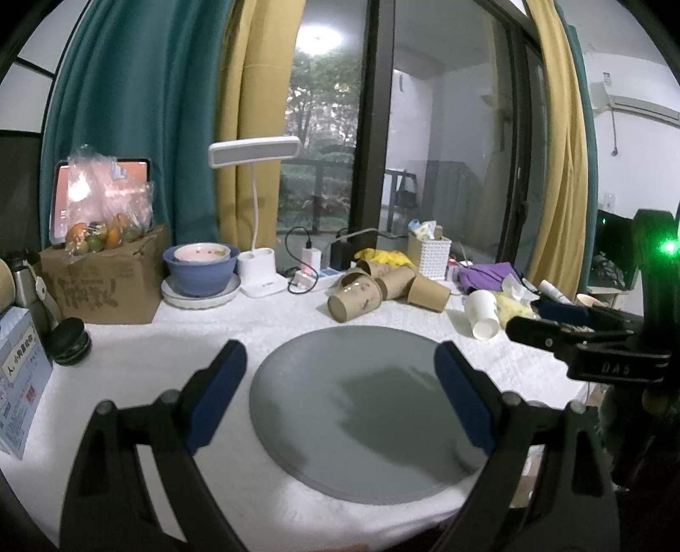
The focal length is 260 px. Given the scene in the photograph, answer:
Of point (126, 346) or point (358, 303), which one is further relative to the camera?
point (358, 303)

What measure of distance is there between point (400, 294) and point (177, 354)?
45.0 centimetres

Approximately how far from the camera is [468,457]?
0.189 m

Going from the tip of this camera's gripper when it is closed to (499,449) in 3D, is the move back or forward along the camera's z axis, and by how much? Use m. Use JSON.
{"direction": "back", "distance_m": 0.080}

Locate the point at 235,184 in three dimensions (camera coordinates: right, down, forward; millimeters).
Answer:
(-220, -192, 502)

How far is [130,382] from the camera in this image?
23.3cm

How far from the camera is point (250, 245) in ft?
1.853

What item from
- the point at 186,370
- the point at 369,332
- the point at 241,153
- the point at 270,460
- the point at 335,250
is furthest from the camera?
the point at 335,250

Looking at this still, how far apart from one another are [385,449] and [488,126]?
1.219 metres

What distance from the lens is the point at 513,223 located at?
104.7 cm

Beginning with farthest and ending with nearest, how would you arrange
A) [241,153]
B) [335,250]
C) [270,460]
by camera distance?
1. [335,250]
2. [241,153]
3. [270,460]

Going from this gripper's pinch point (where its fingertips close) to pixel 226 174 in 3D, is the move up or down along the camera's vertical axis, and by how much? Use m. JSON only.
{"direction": "up", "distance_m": 0.242}

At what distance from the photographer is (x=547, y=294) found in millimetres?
512

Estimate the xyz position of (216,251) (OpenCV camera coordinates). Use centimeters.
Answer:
(-26.8, -5.1, 52.7)

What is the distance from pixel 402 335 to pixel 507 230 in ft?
3.326

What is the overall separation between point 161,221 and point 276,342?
15.91 inches

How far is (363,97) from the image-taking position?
0.639 meters

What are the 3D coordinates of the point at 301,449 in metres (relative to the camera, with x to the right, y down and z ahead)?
(-0.036, 0.171, 0.212)

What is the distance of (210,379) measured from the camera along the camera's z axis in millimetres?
82

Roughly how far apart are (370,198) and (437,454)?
64.7 centimetres

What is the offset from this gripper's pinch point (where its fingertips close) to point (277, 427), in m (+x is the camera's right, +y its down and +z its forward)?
(-0.063, 0.126, 0.104)

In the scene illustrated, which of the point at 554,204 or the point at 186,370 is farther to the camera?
the point at 554,204

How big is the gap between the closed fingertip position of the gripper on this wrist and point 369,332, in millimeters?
315

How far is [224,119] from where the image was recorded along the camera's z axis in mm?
413

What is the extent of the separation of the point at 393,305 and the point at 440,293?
10.4 centimetres

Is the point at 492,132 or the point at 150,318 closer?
the point at 150,318

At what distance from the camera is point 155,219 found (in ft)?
1.596
